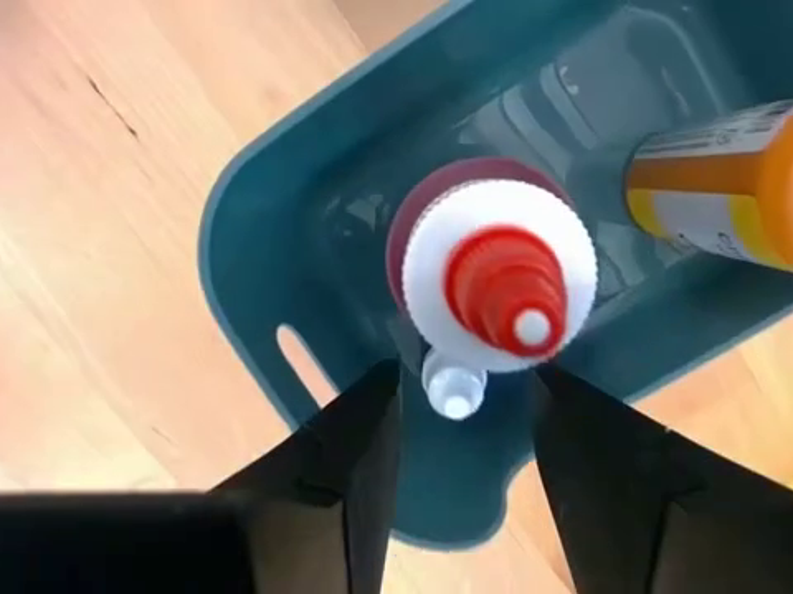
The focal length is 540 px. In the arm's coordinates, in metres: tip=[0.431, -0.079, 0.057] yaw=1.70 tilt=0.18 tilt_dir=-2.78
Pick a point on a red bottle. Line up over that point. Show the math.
Red bottle: pixel (498, 271)
Spot straight below the gripper: (462, 312)
Offset right in the picture: about -0.001 m
Offset up in the picture: about 0.030 m
Picture right, in the arm's axes = (cos(yaw), sin(yaw)) = (cos(1.70), sin(1.70)) = (-0.129, 0.992)
Picture up, in the arm's axes = (-sin(yaw), cos(yaw)) = (-0.992, -0.129)
Move = offset right * picture right + offset up * picture up = -0.001 * (-0.129, 0.992) + 0.030 * (-0.992, -0.129) = (-0.030, -0.005) m
New position = tip + move = (0.431, -0.079) + (-0.030, -0.005) = (0.401, -0.084) m
Distance to move = sqrt((-0.030)^2 + (-0.005)^2) = 0.030 m
Already lined up (within 0.02 m)? 0.030 >= 0.02, so no
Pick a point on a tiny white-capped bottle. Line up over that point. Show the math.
Tiny white-capped bottle: pixel (453, 391)
Spot straight below the gripper: (462, 312)
Offset right in the picture: about -0.004 m
Offset up in the picture: about -0.010 m
Picture right, in the arm's axes = (cos(yaw), sin(yaw)) = (cos(1.70), sin(1.70)) = (-0.129, 0.992)
Picture up, in the arm's axes = (-sin(yaw), cos(yaw)) = (-0.992, -0.129)
Move = offset right * picture right + offset up * picture up = -0.004 * (-0.129, 0.992) + (-0.010) * (-0.992, -0.129) = (0.010, -0.003) m
New position = tip + move = (0.431, -0.079) + (0.010, -0.003) = (0.441, -0.082) m
Distance to move = sqrt(0.010^2 + (-0.003)^2) = 0.010 m
Already lined up (within 0.02 m)? 0.010 < 0.02, so yes
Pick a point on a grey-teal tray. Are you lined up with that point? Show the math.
Grey-teal tray: pixel (291, 215)
Spot straight below the gripper: (462, 312)
Offset right in the picture: about -0.050 m
Offset up in the picture: about 0.033 m
Picture right, in the arm's axes = (cos(yaw), sin(yaw)) = (cos(1.70), sin(1.70)) = (-0.129, 0.992)
Picture up, in the arm's axes = (-sin(yaw), cos(yaw)) = (-0.992, -0.129)
Move = offset right * picture right + offset up * picture up = -0.050 * (-0.129, 0.992) + 0.033 * (-0.992, -0.129) = (-0.026, -0.054) m
New position = tip + move = (0.431, -0.079) + (-0.026, -0.054) = (0.405, -0.133) m
Distance to move = sqrt((-0.026)^2 + (-0.054)^2) = 0.060 m
Lined up (within 0.02 m)? 0.060 >= 0.02, so no
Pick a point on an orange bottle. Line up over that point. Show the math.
Orange bottle: pixel (788, 182)
Spot straight below the gripper: (462, 312)
Offset right in the picture: about 0.053 m
Offset up in the picture: about 0.042 m
Picture right, in the arm's axes = (cos(yaw), sin(yaw)) = (cos(1.70), sin(1.70)) = (-0.129, 0.992)
Picture up, in the arm's axes = (-sin(yaw), cos(yaw)) = (-0.992, -0.129)
Move = offset right * picture right + offset up * picture up = 0.053 * (-0.129, 0.992) + 0.042 * (-0.992, -0.129) = (-0.049, 0.047) m
New position = tip + move = (0.431, -0.079) + (-0.049, 0.047) = (0.382, -0.032) m
Distance to move = sqrt((-0.049)^2 + 0.047^2) = 0.068 m
Already lined up (within 0.02 m)? 0.068 >= 0.02, so no
